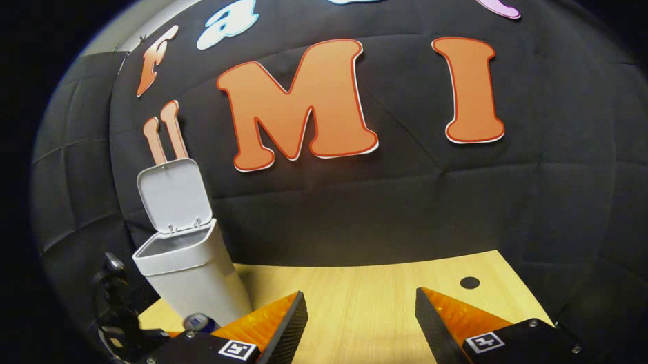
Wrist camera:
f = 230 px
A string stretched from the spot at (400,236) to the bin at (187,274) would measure 21.1 inches.
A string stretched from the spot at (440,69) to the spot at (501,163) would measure 12.2 inches.
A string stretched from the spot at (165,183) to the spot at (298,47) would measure 19.9 inches.
